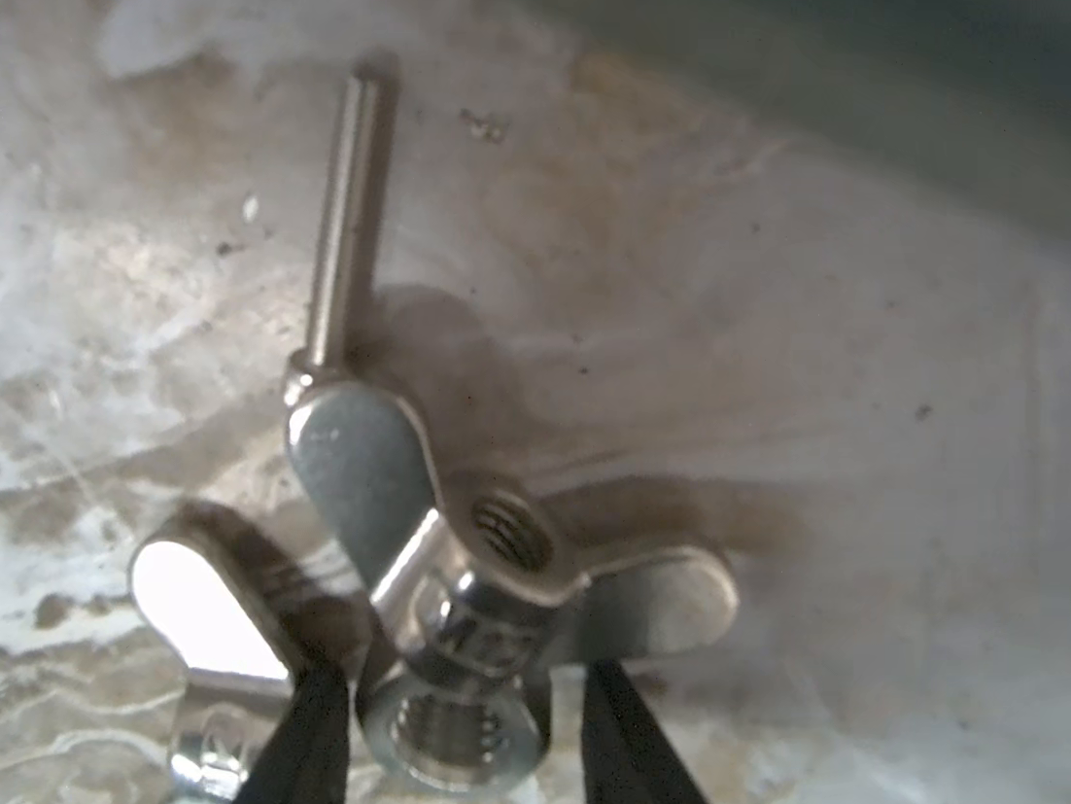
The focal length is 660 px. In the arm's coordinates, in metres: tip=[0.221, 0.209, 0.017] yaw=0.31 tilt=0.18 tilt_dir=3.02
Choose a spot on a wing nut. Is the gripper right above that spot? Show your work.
Wing nut: at (476, 643)
Where the gripper would land: (459, 696)
Error right in the image ≈ 0.004 m
Error up in the image ≈ 0.024 m
Image right, in the arm's axes = (cos(yaw), sin(yaw)) = (cos(0.31), sin(0.31)) = (0.952, 0.305)
Image up, in the arm's axes = (-sin(yaw), cos(yaw)) = (-0.305, 0.952)
Move = error right · image right + error up · image up = 0.004 · (0.952, 0.305) + 0.024 · (-0.305, 0.952) = (-0.004, 0.024) m
Target = tip + move = (0.221, 0.209) + (-0.004, 0.024) = (0.217, 0.233) m
Distance to move = √((-0.004)² + 0.024²) = 0.024 m
Lined up (within 0.02 m)? 0.024 ≥ 0.02, so no
